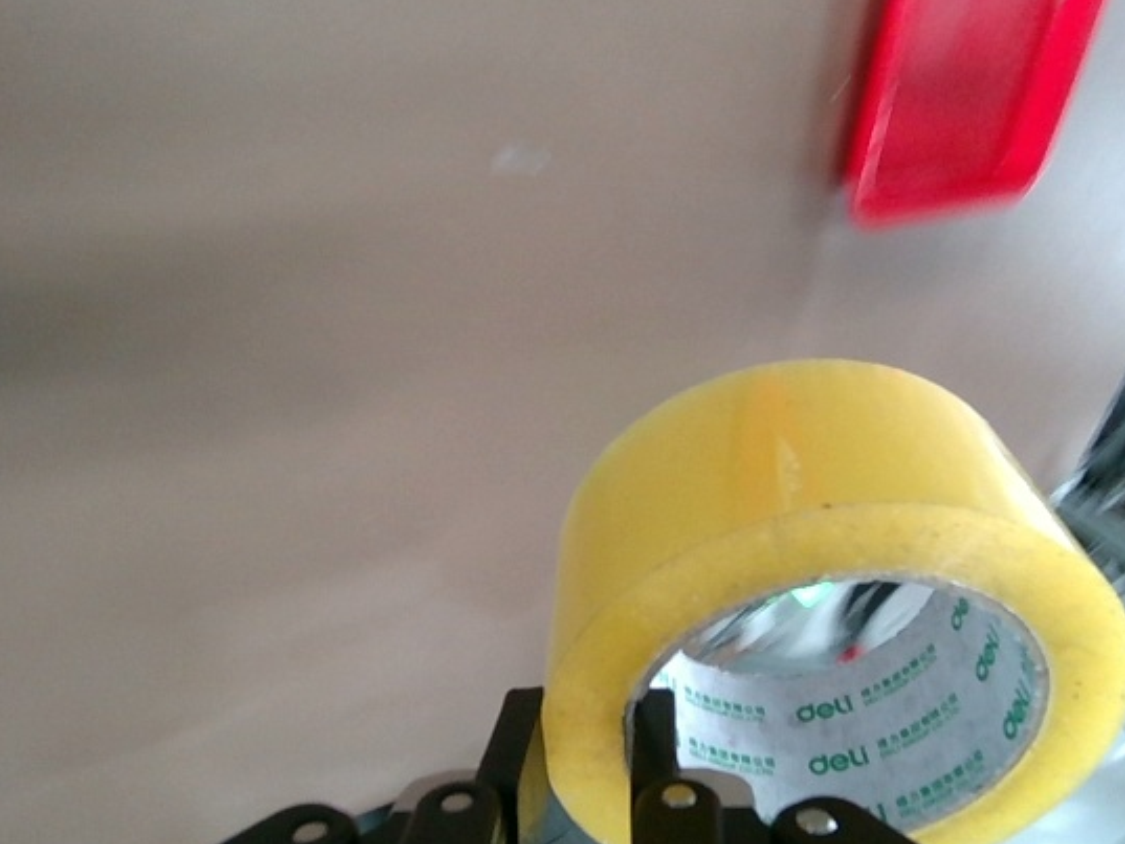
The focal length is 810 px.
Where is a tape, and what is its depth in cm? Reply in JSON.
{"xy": [813, 491], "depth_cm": 12.6}
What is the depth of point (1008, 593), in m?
0.134
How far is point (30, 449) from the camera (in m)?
0.433
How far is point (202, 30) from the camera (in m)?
0.380
